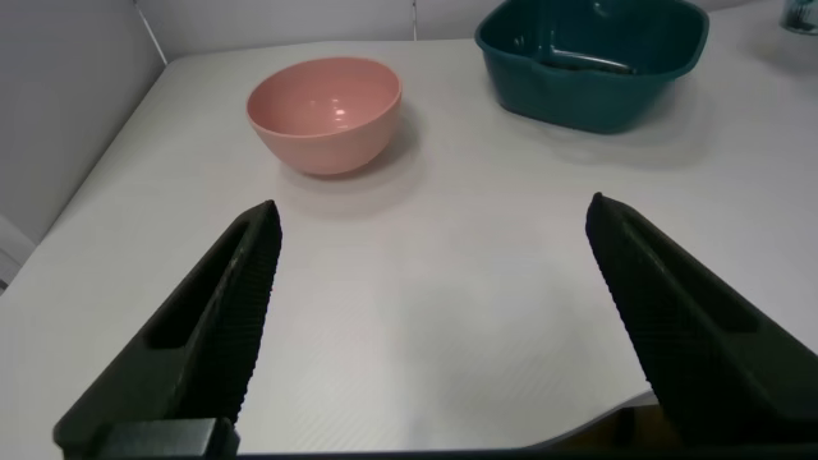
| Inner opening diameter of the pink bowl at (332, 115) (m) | 0.15 |
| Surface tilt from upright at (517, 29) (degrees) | 13 |
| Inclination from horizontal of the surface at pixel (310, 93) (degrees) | 64 |
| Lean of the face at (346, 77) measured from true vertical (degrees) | 19 |
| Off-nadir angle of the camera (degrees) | 43 |
